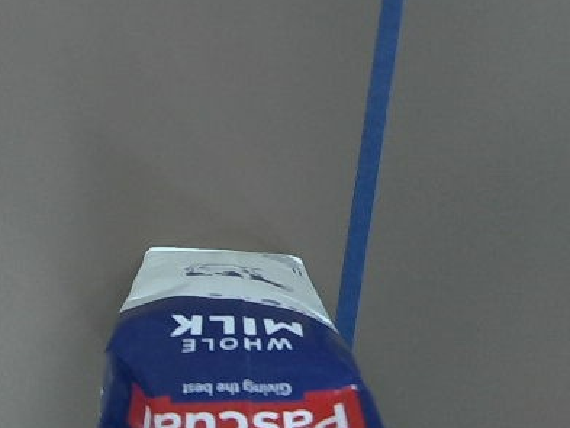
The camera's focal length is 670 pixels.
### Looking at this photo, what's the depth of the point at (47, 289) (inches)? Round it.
About 12 inches

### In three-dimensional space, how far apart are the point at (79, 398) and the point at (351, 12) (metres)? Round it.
About 0.22 metres

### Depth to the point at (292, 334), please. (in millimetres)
About 192 millimetres

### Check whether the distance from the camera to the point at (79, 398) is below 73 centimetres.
Yes

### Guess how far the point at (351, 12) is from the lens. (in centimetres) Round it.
About 31 centimetres

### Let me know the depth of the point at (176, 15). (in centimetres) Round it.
About 30 centimetres

